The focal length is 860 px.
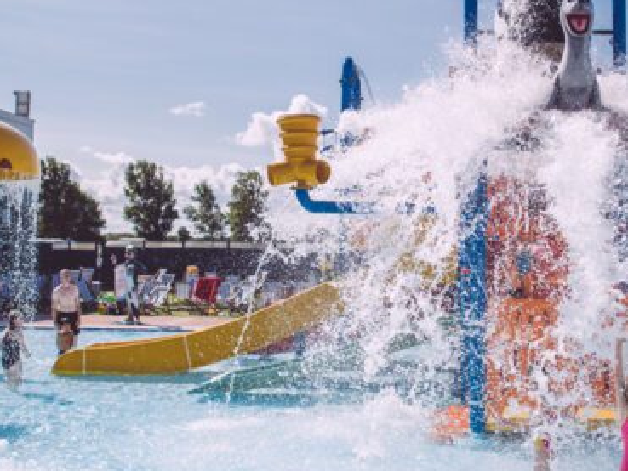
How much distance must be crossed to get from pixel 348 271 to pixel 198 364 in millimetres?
2468

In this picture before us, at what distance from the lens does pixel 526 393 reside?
7.49 m

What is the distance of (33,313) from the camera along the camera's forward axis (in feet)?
70.0

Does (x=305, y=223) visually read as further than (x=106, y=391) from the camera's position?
No

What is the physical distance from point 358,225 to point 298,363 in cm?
357

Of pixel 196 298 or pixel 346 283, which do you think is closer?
pixel 346 283

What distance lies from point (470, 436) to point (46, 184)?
147 ft

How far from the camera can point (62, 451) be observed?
26.1 ft

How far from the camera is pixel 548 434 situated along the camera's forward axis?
619cm

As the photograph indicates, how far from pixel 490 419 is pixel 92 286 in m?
18.2

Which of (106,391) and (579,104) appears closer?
(579,104)

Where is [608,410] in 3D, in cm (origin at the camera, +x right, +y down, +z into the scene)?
(256, 153, 734)

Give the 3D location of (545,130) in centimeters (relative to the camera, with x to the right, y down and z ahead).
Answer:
(171, -78, 617)

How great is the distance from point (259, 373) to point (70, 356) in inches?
110

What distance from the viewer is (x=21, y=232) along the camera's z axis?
2005 cm

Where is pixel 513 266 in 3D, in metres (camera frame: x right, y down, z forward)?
(1.73, 0.27, 7.34)

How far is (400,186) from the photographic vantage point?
285 inches

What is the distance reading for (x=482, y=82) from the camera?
6.74m

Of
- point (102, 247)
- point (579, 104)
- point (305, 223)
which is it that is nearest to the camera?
point (579, 104)

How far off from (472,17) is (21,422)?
6181mm

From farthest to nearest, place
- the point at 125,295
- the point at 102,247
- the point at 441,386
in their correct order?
the point at 102,247 → the point at 125,295 → the point at 441,386

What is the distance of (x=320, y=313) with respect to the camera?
41.3 ft

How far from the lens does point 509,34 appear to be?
23.1ft
